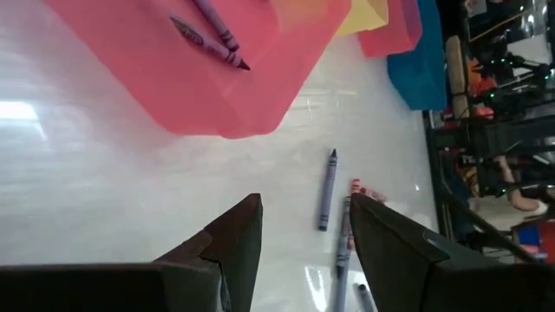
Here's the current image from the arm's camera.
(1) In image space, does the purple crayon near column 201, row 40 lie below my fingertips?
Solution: no
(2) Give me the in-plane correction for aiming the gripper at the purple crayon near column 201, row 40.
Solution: 0.068 metres to the left and 0.066 metres up
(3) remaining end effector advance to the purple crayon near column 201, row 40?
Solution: roughly 0.127 metres
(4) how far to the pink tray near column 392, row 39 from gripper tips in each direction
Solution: 0.161 metres to the right, 0.080 metres up and 0.368 metres forward
